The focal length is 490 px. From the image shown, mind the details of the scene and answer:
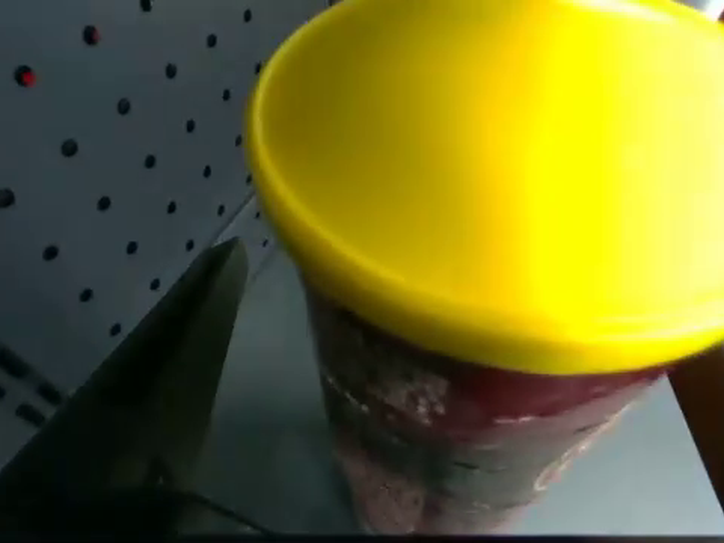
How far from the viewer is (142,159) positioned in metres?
0.201

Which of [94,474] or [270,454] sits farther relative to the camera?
[270,454]

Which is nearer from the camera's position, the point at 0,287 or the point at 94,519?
the point at 94,519

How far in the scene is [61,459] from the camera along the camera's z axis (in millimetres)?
73

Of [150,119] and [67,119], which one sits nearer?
[67,119]

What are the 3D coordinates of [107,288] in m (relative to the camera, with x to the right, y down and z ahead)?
(-0.100, 0.007, 0.207)

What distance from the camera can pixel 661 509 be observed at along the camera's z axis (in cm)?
20.9

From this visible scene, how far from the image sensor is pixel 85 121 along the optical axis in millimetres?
174

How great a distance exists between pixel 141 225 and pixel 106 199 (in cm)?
1.9

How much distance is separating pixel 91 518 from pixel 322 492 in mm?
178

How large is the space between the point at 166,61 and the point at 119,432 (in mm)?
157

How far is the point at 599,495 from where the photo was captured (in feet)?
0.707

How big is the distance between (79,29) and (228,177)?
9.7cm

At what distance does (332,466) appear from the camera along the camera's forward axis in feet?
0.770

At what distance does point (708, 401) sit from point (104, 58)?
19.4cm

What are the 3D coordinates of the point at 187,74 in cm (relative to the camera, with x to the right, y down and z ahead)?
(-6.8, -7.7, 20.3)

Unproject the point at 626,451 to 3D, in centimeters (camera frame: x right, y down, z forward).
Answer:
(12.7, 8.7, 22.6)

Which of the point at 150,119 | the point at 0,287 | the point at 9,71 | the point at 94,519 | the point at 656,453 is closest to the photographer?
the point at 94,519

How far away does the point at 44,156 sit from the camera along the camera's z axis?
16.7 cm

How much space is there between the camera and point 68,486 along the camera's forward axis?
69 millimetres

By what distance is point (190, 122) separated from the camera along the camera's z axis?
21.7cm

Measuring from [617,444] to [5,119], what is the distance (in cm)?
27.0

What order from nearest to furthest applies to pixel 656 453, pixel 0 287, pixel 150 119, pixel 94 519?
pixel 94 519 < pixel 0 287 < pixel 150 119 < pixel 656 453
